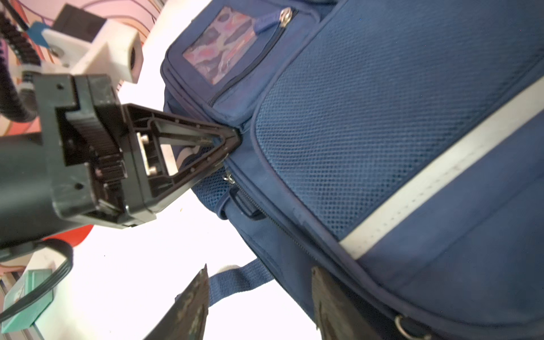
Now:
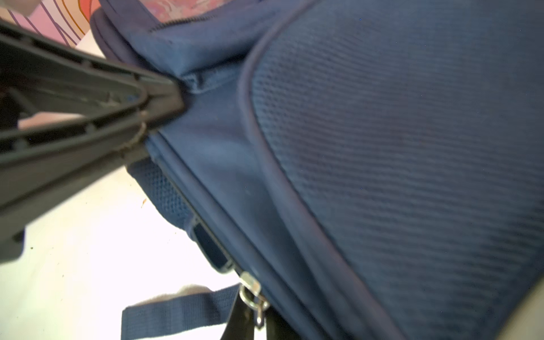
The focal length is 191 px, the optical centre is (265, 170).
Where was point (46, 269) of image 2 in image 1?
[117, 271]
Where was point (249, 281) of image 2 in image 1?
moved
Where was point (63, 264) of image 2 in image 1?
[128, 266]
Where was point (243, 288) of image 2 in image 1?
moved
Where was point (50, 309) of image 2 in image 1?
[123, 301]
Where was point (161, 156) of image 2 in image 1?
moved
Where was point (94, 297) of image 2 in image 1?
[152, 290]
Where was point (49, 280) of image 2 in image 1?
[119, 279]
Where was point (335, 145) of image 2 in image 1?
[292, 143]
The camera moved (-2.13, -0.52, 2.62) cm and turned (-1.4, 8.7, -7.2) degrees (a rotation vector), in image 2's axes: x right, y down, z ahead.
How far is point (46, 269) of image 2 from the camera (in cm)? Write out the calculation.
Same point in image 1: (117, 271)
Lens distortion: small, but non-square pixels can throw off triangulation
Estimated depth: about 21.2 cm
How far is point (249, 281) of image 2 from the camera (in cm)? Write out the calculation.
Same point in image 1: it moved, so can't triangulate
Estimated depth: about 6.6 cm
